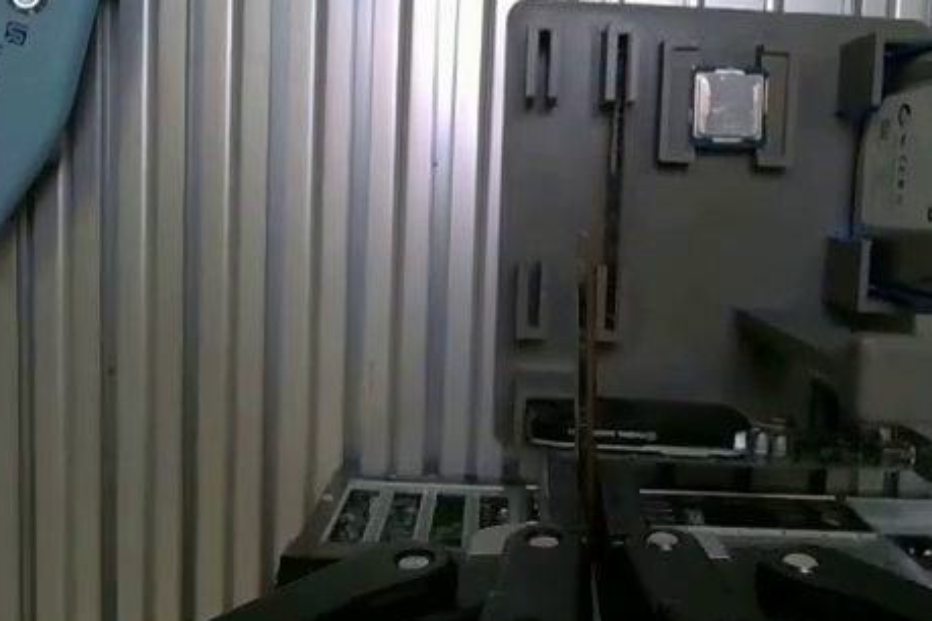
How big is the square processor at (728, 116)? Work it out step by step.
Actual size: about 3.6 cm
Edges: (727, 149), (730, 70)
Size in the image = sqrt((730 - 727)^2 + (149 - 70)^2) = 79 px
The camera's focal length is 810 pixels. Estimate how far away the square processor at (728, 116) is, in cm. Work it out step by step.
Distance from the camera = focal length * actual size / size in the image = 810 * 3.6 / 79 = 36.9 cm
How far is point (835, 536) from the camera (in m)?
0.352
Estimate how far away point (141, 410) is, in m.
0.392
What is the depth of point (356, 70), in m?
0.383
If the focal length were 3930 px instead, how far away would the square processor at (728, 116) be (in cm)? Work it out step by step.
Distance from the camera = focal length * actual size / size in the image = 3930 * 3.6 / 79 = 179.1 cm
